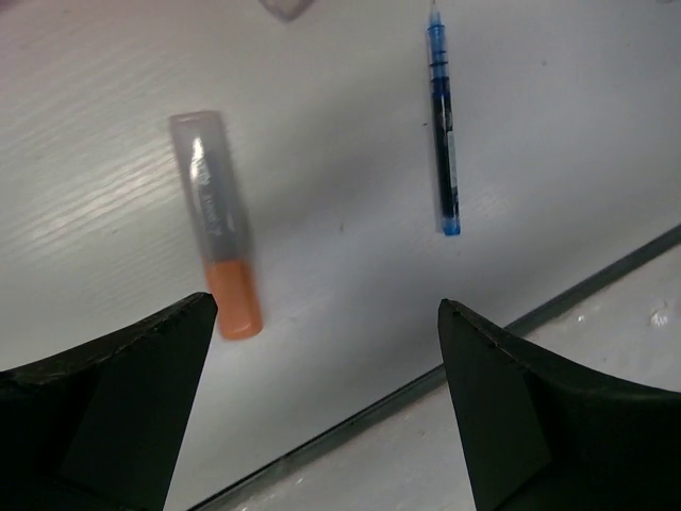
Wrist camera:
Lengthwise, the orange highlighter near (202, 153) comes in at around 116 millimetres.
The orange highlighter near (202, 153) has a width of 26 millimetres.
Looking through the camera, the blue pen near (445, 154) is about 230 millimetres away.
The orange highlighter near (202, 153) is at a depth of 203 millimetres.
